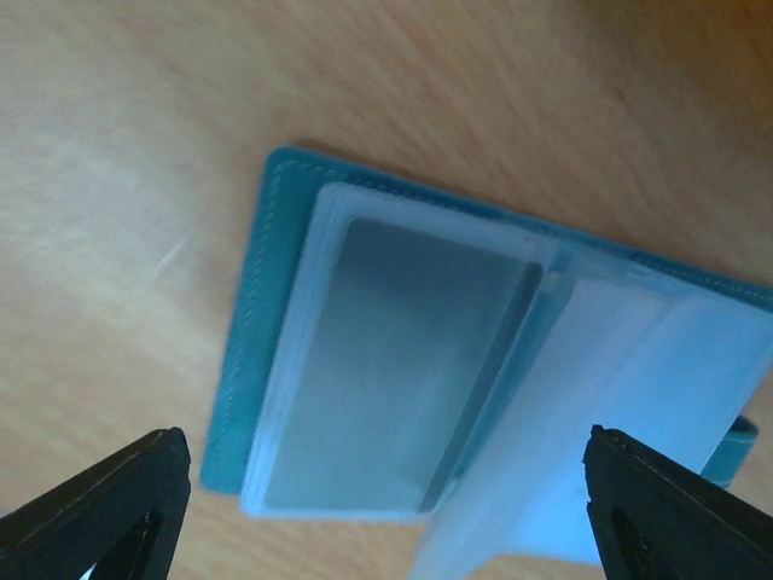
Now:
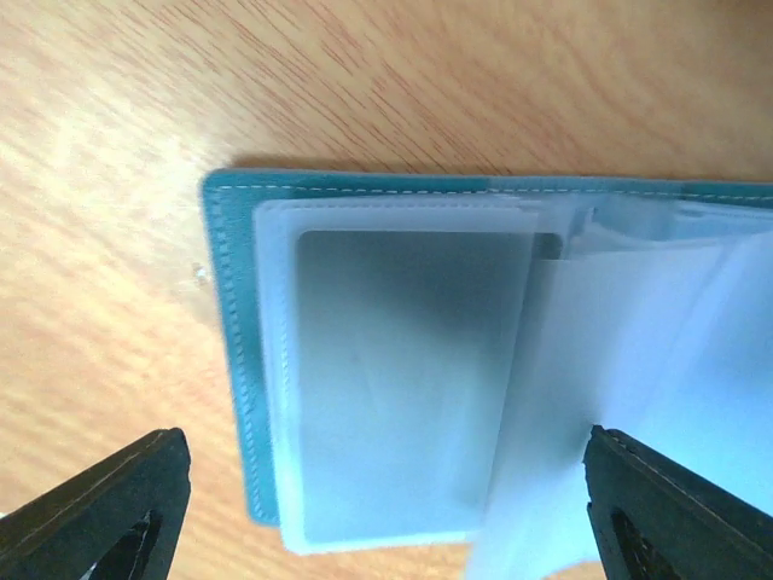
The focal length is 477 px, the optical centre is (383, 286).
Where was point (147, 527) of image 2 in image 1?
on the gripper
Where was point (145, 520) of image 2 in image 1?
on the gripper
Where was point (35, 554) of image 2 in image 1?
on the gripper
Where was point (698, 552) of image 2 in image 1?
on the gripper
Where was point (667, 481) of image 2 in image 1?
on the gripper
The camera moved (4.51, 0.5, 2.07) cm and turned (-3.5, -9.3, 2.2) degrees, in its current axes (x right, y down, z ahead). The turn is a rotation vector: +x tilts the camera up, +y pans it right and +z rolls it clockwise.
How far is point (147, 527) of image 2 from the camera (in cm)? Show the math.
In image 1: it moves with the camera, so can't triangulate
Depth: about 8.3 cm
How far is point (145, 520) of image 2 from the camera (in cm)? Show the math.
In image 1: it moves with the camera, so can't triangulate
Depth: about 8.2 cm
